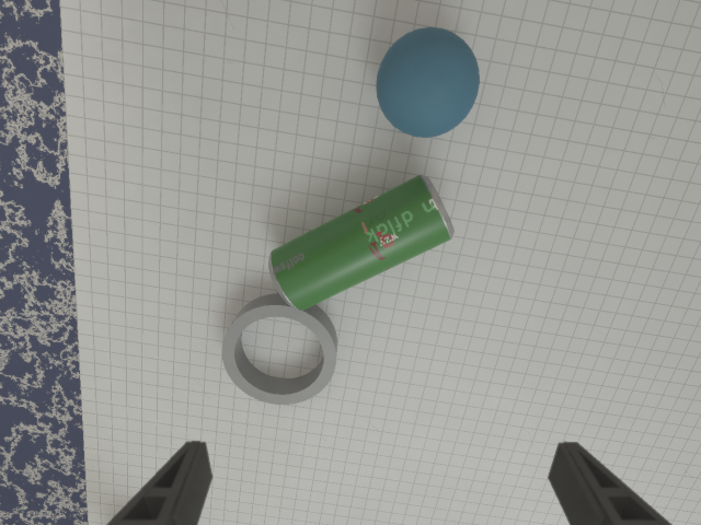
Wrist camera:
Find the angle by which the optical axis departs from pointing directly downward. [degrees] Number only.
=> 19
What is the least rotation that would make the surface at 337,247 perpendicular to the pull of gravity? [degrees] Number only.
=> 26
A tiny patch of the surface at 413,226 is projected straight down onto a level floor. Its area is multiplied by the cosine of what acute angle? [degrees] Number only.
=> 3
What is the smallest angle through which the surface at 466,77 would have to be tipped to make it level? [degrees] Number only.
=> 37
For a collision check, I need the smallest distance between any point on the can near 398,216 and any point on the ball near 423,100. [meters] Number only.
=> 0.03
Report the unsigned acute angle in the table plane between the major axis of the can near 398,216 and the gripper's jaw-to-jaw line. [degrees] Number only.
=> 28
